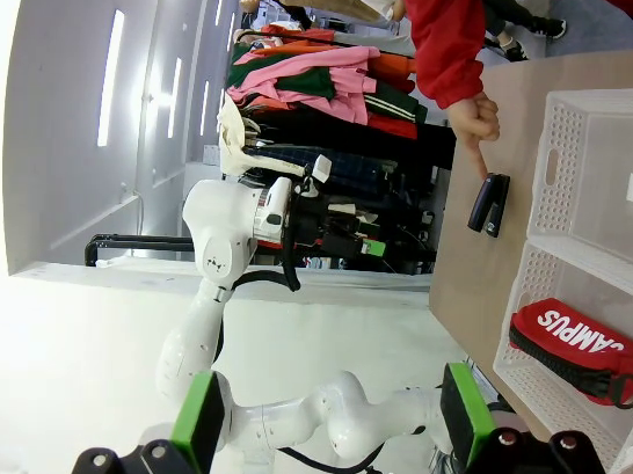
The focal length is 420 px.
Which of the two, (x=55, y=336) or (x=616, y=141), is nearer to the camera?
(x=616, y=141)

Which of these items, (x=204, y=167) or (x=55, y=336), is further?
(x=204, y=167)

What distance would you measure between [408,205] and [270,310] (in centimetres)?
165.0

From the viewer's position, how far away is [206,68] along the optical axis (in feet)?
19.89

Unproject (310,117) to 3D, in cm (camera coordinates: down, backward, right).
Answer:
(-54.7, -187.3, -3.1)

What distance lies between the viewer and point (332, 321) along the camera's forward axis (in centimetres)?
198.4

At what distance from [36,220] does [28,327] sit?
2.068ft

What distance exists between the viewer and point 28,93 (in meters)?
1.75

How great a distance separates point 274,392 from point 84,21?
2605mm

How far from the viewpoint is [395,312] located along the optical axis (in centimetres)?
203.7

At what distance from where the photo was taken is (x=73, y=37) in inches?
84.13

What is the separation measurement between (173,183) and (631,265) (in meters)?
5.56

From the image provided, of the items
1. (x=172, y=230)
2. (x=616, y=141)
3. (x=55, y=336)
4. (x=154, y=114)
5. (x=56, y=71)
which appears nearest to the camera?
(x=616, y=141)

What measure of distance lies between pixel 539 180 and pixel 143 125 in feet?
13.47

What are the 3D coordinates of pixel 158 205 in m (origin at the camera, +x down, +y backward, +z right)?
(-0.385, -4.781, -1.893)

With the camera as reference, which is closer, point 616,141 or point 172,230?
point 616,141

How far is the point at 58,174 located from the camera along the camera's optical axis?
223.8cm

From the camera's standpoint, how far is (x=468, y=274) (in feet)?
2.79

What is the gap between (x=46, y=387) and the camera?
5.722ft

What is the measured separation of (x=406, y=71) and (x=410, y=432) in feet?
5.22

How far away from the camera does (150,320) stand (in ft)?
5.75

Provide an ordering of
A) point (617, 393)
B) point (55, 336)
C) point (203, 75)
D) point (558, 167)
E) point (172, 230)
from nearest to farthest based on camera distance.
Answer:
point (617, 393) < point (558, 167) < point (55, 336) < point (172, 230) < point (203, 75)

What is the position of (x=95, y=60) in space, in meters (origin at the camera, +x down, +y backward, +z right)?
(-1.282, -2.558, -1.593)
